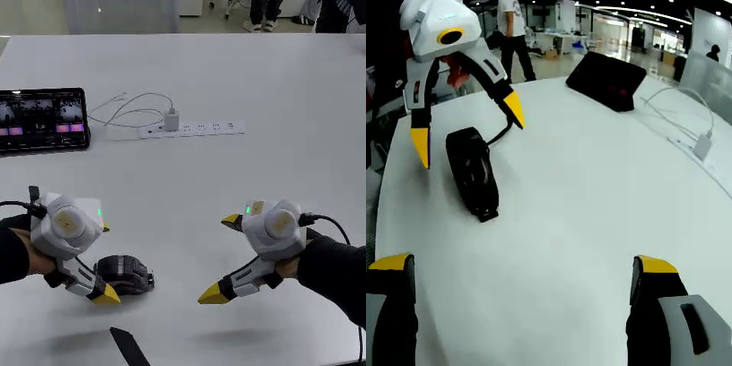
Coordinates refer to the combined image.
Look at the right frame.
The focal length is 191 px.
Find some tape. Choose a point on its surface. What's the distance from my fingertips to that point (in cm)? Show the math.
Where the fingertips would meet: pixel (529, 249), depth ≈ 12.5 cm
Tape: pixel (474, 170), depth ≈ 20.0 cm
Ahead = object depth − fingertip depth = 20.0 − 12.5 = 7.5 cm
Right of the fingertips ≈ -5.8 cm
Down from the fingertips ≈ -5.3 cm
Total distance = √(ahead² + right² + down²) = √(7.5² + (-5.8)² + (-5.3)²) = 10.9 cm
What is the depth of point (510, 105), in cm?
22.6
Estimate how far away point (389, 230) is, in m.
0.20
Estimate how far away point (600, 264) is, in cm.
16.7
